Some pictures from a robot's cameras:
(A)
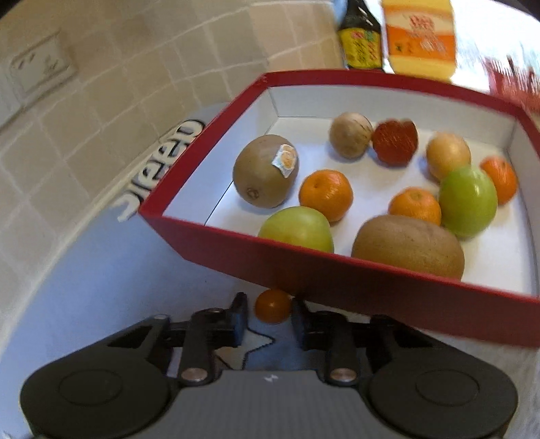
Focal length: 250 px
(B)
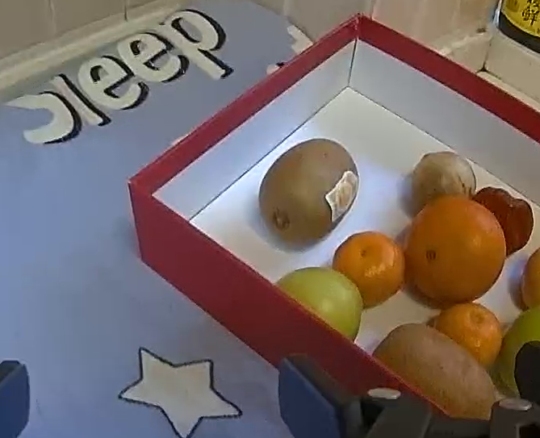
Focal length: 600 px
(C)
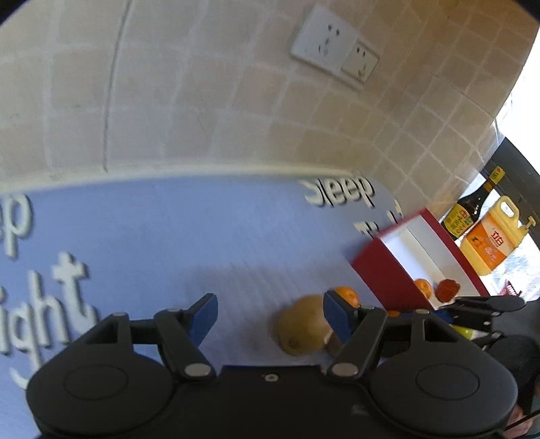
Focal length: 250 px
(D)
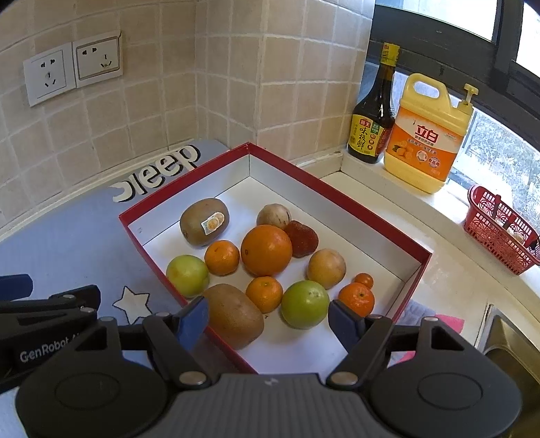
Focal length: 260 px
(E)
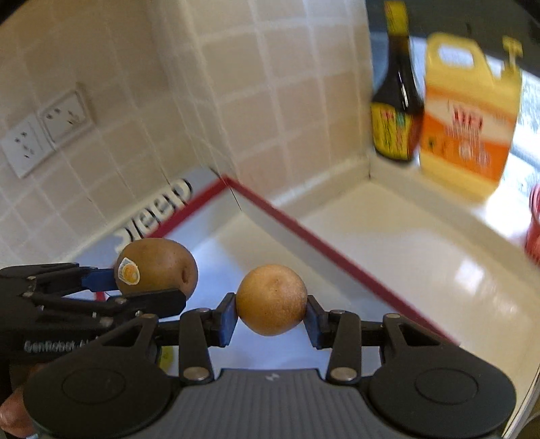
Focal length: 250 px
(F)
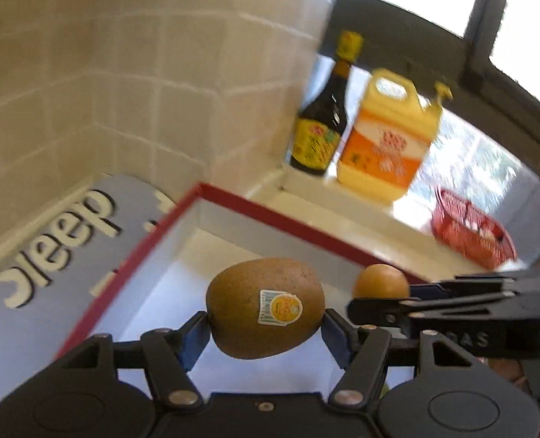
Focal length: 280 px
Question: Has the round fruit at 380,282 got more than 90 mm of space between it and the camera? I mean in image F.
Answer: Yep.

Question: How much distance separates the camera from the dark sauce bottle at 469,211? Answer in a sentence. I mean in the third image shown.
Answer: Along the camera's viewing axis, the dark sauce bottle at 469,211 is 540 mm out.

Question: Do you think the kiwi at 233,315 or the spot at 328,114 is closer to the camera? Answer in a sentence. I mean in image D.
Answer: From the camera's viewpoint, the closer of the kiwi at 233,315 and the spot at 328,114 is the kiwi at 233,315.

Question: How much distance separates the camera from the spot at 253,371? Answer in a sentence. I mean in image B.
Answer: From where the picture was taken, the spot at 253,371 is about 306 mm away.

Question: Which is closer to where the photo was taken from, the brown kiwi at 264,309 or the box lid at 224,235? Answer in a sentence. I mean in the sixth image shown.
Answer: Of the brown kiwi at 264,309 and the box lid at 224,235, nearest the camera position is the brown kiwi.

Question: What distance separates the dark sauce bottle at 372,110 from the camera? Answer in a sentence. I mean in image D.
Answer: From where the picture was taken, the dark sauce bottle at 372,110 is about 471 mm away.

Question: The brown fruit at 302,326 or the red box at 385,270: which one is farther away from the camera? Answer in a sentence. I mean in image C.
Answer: Between the brown fruit at 302,326 and the red box at 385,270, the object deeper in the scene is the red box.

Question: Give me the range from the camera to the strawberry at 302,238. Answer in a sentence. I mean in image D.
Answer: From the look of it, the strawberry at 302,238 is 300 mm from the camera.

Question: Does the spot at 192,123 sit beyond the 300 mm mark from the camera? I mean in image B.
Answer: Yep.

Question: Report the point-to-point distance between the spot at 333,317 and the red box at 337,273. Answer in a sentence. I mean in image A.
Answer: The segment joining the spot at 333,317 and the red box at 337,273 has a length of 23 mm.

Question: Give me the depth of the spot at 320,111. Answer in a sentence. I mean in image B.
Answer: In camera coordinates, the spot at 320,111 has a depth of 437 mm.

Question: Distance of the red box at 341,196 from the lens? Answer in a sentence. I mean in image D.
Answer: The scene depth at the red box at 341,196 is 313 mm.

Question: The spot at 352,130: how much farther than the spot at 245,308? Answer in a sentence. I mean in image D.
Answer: Along the optical axis, the spot at 352,130 is offset behind the spot at 245,308 by 301 mm.

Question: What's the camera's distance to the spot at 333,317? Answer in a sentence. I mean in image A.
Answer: The camera is separated from the spot at 333,317 by 89 mm.

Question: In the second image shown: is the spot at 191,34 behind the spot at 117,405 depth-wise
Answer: Yep.

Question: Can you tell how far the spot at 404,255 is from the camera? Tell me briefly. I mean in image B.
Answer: The spot at 404,255 sits 331 mm from the camera.

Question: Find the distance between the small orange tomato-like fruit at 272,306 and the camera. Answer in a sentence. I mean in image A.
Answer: The z-distance from the camera to the small orange tomato-like fruit at 272,306 is 140 mm.

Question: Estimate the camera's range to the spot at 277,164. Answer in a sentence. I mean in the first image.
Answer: The range from the camera to the spot at 277,164 is 182 mm.

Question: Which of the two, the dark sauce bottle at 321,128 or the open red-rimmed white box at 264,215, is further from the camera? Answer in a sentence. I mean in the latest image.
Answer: Between the open red-rimmed white box at 264,215 and the dark sauce bottle at 321,128, the one that lies farther from the camera is the dark sauce bottle.

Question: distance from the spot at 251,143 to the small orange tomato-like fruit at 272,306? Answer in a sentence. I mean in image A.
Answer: From the spot at 251,143 to the small orange tomato-like fruit at 272,306 it is 127 mm.

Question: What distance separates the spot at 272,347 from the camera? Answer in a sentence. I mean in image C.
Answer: The z-distance from the camera to the spot at 272,347 is 231 mm.

